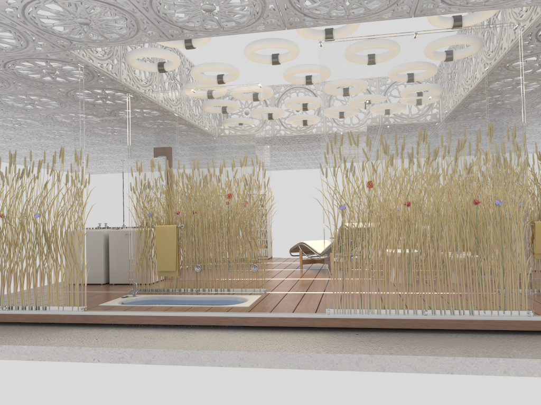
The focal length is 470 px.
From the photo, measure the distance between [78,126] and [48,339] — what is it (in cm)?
215

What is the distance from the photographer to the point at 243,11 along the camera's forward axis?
4.27m

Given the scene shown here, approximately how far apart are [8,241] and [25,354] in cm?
139

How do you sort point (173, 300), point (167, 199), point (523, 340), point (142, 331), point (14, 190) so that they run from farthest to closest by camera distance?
point (167, 199)
point (173, 300)
point (14, 190)
point (142, 331)
point (523, 340)

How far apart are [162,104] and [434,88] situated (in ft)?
11.2

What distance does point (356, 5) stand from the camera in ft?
13.6

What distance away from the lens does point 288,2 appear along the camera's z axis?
4.07 meters

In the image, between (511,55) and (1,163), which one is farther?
(1,163)

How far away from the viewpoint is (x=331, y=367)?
3697mm

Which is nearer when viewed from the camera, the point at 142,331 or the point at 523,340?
the point at 523,340

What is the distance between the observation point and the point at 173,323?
4665 mm

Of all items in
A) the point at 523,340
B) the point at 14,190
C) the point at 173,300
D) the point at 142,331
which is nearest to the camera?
the point at 523,340

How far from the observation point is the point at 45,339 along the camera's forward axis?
4.37m

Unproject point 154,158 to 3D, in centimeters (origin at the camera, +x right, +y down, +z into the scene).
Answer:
(-150, -57, 606)

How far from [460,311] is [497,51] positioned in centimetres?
234

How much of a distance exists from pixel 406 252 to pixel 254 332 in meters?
1.60

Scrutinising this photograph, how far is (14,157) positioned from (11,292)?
1.44m

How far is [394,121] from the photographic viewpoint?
432 cm

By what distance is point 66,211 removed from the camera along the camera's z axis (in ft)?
16.0

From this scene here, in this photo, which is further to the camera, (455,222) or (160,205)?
(160,205)

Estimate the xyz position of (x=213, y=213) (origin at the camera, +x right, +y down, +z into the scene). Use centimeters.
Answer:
(-72, 14, 590)

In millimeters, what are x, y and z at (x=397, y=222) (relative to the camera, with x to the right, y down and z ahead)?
(1160, 182, 4295)

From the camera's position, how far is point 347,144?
4.39 meters
